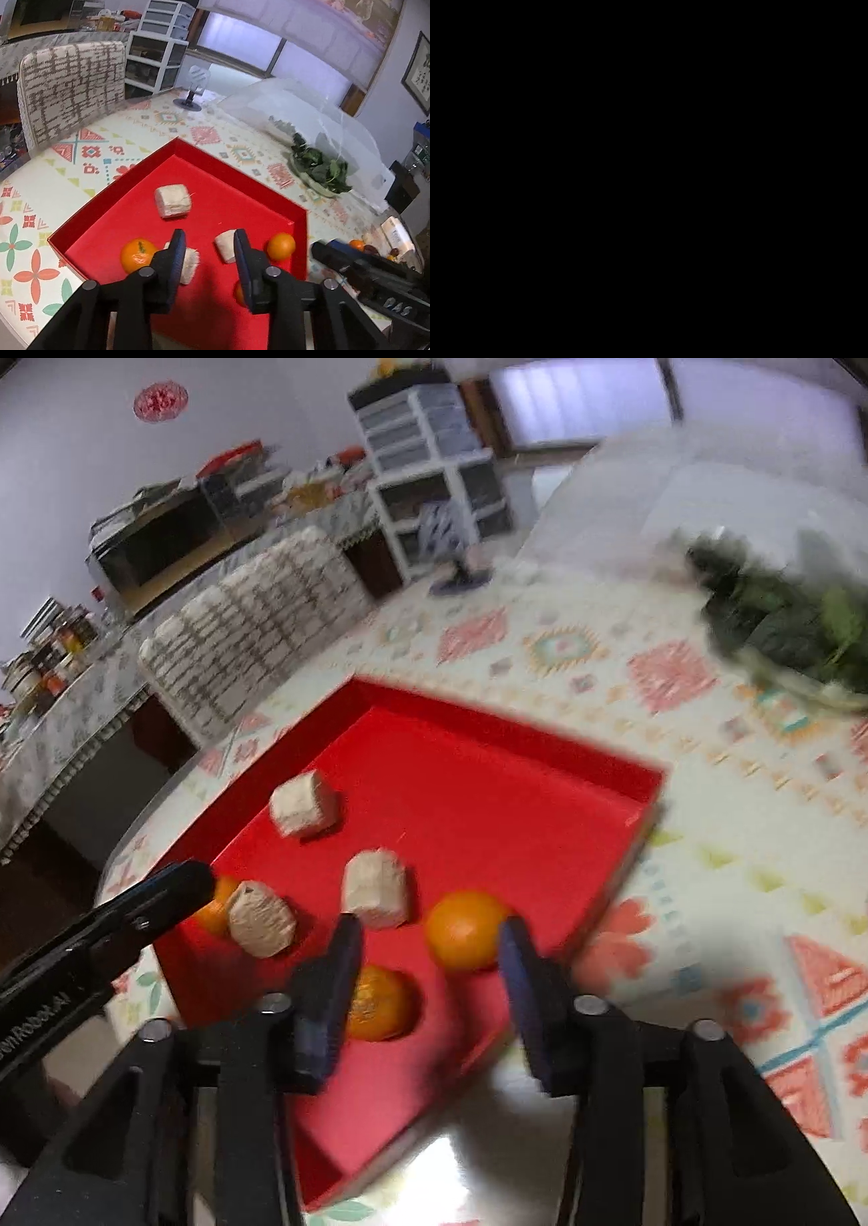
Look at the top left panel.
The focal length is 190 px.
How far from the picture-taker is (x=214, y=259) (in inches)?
7.57

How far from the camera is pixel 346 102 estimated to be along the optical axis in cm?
124.2

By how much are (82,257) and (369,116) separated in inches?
71.53

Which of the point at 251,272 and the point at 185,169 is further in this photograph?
the point at 185,169

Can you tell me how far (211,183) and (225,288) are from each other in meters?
0.156

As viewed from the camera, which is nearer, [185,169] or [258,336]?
[258,336]

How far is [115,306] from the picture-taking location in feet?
0.198

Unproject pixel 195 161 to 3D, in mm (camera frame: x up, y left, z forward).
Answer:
(20, 29, 295)

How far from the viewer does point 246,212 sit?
0.268m

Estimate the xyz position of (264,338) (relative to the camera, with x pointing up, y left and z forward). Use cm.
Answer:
(-16.0, -5.1, 13.6)

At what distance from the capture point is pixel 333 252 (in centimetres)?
12.7

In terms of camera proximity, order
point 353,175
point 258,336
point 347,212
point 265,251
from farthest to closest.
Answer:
point 353,175
point 347,212
point 265,251
point 258,336

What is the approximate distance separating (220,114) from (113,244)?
43.0 centimetres

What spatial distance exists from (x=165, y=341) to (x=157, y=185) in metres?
0.184

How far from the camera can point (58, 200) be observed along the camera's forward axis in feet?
0.546

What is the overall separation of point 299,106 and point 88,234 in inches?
23.95

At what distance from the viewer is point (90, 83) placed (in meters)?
0.434

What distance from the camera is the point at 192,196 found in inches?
9.94

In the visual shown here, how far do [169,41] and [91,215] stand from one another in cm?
133.8

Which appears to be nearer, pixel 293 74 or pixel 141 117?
pixel 141 117

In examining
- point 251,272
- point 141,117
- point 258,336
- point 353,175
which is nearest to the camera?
point 251,272

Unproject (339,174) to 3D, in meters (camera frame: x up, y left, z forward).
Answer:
(0.005, -0.310, 0.412)

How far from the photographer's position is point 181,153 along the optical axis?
296 millimetres
